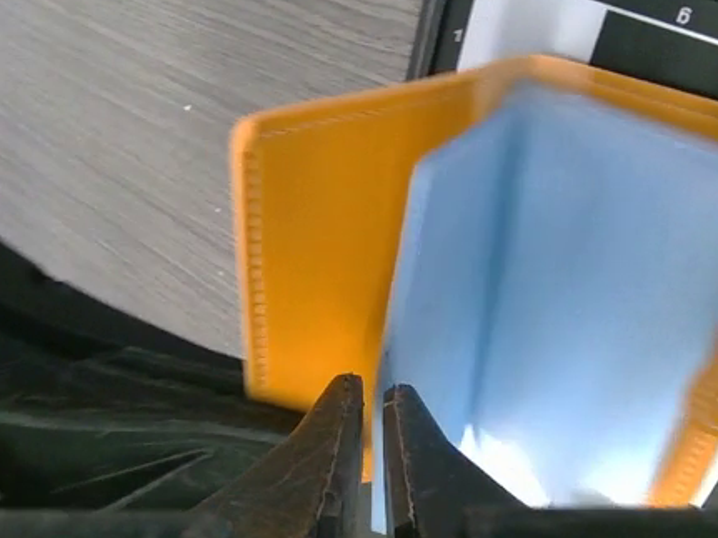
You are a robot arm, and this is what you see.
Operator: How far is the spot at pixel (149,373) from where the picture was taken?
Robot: I'd estimate 15.9 cm.
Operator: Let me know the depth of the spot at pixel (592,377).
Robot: Depth: 17.6 cm.
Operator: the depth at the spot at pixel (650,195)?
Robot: The camera is 15.5 cm from the spot at pixel (650,195).
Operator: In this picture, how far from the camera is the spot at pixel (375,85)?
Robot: I'd say 24.5 cm.
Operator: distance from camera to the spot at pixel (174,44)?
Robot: 31.4 cm or so.
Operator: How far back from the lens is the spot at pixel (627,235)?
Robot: Somewhere near 16.0 cm.
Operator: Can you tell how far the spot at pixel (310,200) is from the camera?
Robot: Depth: 14.0 cm.
